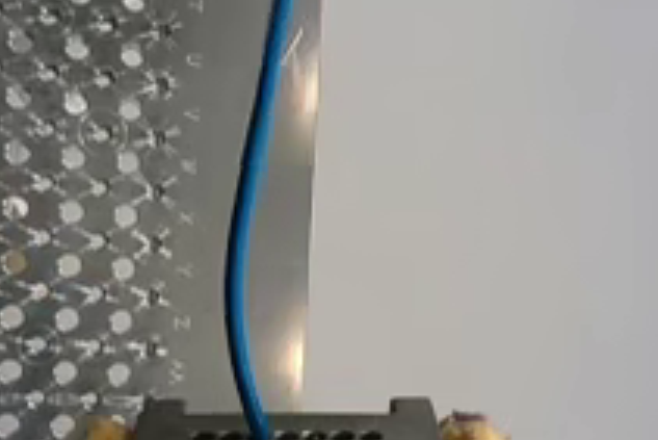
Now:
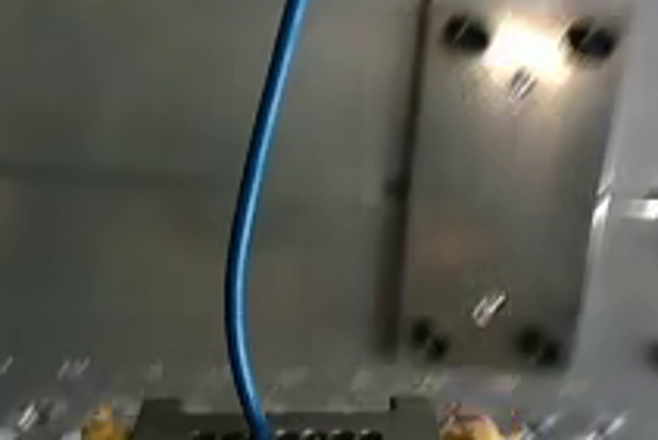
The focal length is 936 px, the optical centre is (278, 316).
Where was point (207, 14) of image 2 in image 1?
out of view
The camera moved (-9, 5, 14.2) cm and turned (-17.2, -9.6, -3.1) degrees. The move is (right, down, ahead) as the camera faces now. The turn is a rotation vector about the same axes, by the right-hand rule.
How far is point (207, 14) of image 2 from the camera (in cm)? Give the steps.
In image 1: out of view, so can't triangulate
Depth ~ 22.9 cm
